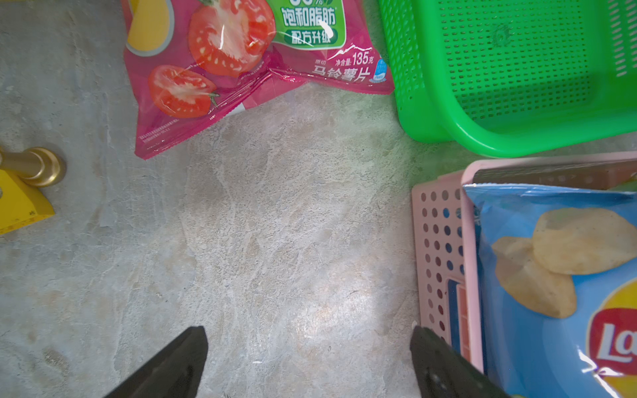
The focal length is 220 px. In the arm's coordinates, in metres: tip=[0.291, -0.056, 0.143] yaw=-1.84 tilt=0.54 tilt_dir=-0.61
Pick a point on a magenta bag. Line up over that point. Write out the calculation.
Magenta bag: pixel (215, 55)
Spot straight below the gripper: (284, 265)
Offset right in the image ≈ -0.049 m
Offset up in the image ≈ 0.140 m
Image right, in the arm's axes = (cos(yaw), sin(yaw)) = (cos(-1.84), sin(-1.84)) = (-0.266, -0.964)
Image up, in the arm's axes = (-sin(yaw), cos(yaw)) = (0.964, -0.266)
Move = offset right · image right + offset up · image up = -0.049 · (-0.266, -0.964) + 0.140 · (0.964, -0.266) = (0.148, 0.010) m
New position = tip + move = (0.291, -0.056) + (0.148, 0.010) = (0.439, -0.046) m
Length of the move = √(0.148² + 0.010²) = 0.148 m
Lined up to begin with (within 0.02 m)? 0.148 ≥ 0.02, so no
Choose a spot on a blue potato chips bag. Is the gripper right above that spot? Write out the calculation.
Blue potato chips bag: pixel (558, 235)
Spot straight below the gripper: (284, 265)
Offset right in the image ≈ 0.158 m
Offset up in the image ≈ 0.035 m
Image right, in the arm's axes = (cos(yaw), sin(yaw)) = (cos(-1.84), sin(-1.84)) = (-0.266, -0.964)
Image up, in the arm's axes = (-sin(yaw), cos(yaw)) = (0.964, -0.266)
Move = offset right · image right + offset up · image up = 0.158 · (-0.266, -0.964) + 0.035 · (0.964, -0.266) = (-0.008, -0.162) m
New position = tip + move = (0.291, -0.056) + (-0.008, -0.162) = (0.283, -0.218) m
Length of the move = √((-0.008)² + (-0.162)²) = 0.162 m
Lined up (within 0.02 m)? 0.162 ≥ 0.02, so no
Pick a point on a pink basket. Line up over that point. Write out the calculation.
Pink basket: pixel (443, 232)
Spot straight below the gripper: (284, 265)
Offset right in the image ≈ 0.134 m
Offset up in the image ≈ 0.033 m
Image right, in the arm's axes = (cos(yaw), sin(yaw)) = (cos(-1.84), sin(-1.84)) = (-0.266, -0.964)
Image up, in the arm's axes = (-sin(yaw), cos(yaw)) = (0.964, -0.266)
Move = offset right · image right + offset up · image up = 0.134 · (-0.266, -0.964) + 0.033 · (0.964, -0.266) = (-0.004, -0.138) m
New position = tip + move = (0.291, -0.056) + (-0.004, -0.138) = (0.287, -0.194) m
Length of the move = √((-0.004)² + (-0.138)²) = 0.138 m
Lined up to begin with (within 0.02 m)? 0.138 ≥ 0.02, so no
